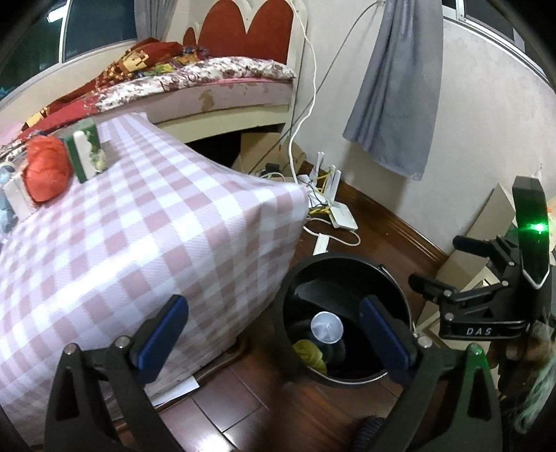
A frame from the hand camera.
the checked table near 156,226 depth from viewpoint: 11 cm
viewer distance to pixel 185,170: 16 cm
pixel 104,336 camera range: 9 cm
